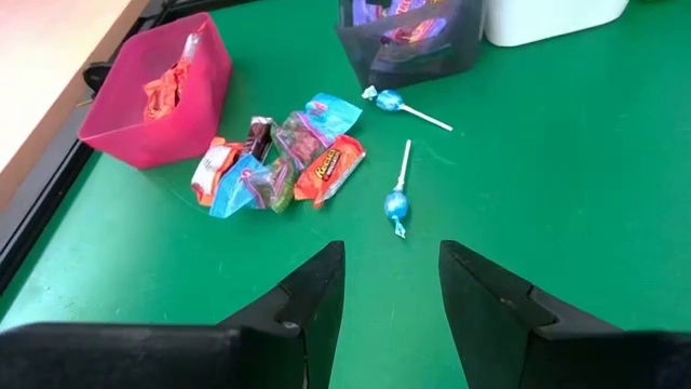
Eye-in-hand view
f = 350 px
Would a 4.3 centimeters slot accommodate the candy @ (322, 177) widthwise?
A: No B: Yes
B
Estimate how far from the lens the blue lollipop @ (396, 200) is.
A: 27 centimeters B: 39 centimeters C: 80 centimeters D: 56 centimeters
A
Compute the real length of the candy @ (322, 177).
A: 3 centimeters B: 7 centimeters C: 4 centimeters
B
